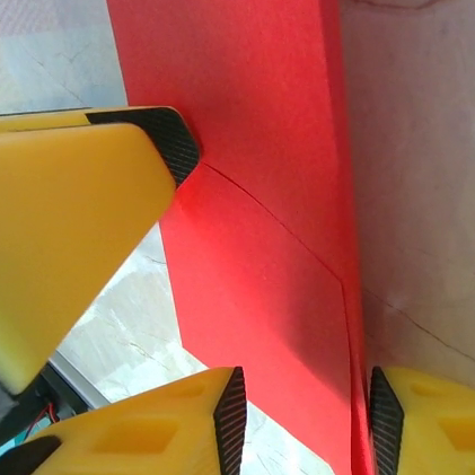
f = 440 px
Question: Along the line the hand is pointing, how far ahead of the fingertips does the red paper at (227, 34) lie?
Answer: About 2.6 centimeters.

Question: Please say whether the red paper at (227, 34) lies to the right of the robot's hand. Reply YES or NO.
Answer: NO.

